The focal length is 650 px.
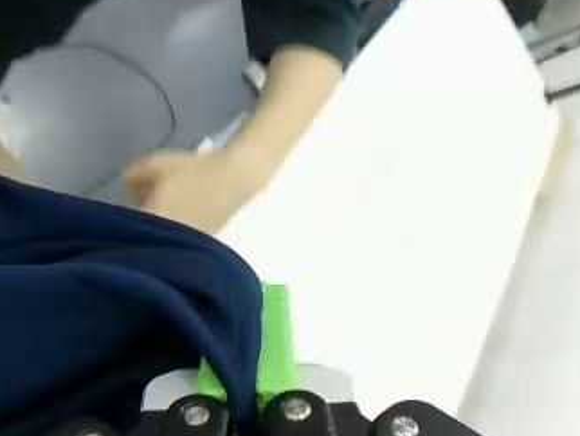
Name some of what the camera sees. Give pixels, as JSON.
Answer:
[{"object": "navy garment", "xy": [31, 348]}]

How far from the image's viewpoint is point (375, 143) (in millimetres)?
1137

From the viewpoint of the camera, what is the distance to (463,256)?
1258 millimetres

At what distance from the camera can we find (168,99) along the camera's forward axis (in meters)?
1.943

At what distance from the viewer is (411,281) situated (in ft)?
3.718

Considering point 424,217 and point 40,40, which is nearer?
point 40,40

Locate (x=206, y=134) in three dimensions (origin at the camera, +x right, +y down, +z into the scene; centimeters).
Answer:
(-26.1, -25.8, 201.6)

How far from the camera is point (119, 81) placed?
184.0 cm

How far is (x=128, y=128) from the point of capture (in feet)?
6.025

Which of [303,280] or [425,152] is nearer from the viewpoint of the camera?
[303,280]

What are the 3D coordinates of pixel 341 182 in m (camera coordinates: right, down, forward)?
(0.083, -0.056, 1.062)

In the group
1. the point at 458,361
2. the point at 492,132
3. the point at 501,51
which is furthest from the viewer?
the point at 501,51

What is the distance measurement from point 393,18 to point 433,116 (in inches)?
8.27

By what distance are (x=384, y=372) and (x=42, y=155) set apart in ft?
3.559

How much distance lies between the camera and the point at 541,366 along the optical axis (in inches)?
67.97

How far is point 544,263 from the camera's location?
2.069 meters

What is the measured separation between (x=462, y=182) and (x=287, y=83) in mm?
760

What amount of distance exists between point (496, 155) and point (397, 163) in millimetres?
368
